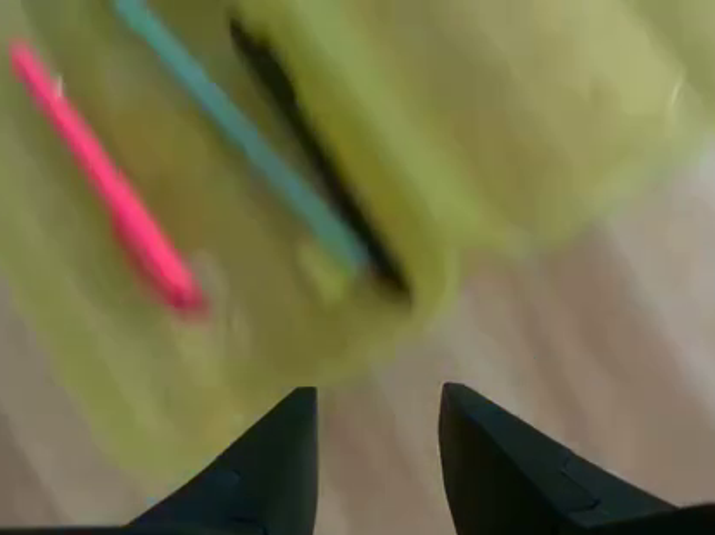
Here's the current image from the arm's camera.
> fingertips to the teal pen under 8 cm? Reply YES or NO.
NO.
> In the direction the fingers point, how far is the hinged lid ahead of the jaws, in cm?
14.6 cm.
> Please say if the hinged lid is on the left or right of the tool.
Right.
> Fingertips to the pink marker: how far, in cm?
17.8 cm.
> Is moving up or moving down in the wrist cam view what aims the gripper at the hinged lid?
Up.
